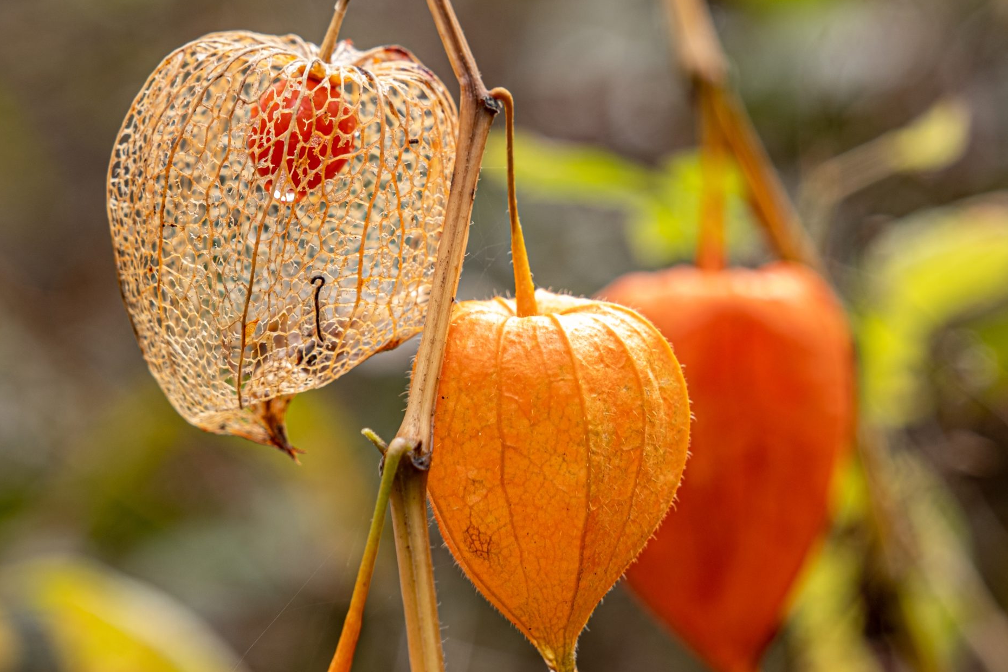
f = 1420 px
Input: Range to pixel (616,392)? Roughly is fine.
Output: about 15 cm
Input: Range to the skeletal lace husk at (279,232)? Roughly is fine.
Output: about 16 cm
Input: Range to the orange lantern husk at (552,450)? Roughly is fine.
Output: about 15 cm
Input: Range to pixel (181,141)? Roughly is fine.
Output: about 17 cm
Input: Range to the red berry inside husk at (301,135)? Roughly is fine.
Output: about 16 cm
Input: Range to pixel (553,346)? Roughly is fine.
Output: about 15 cm
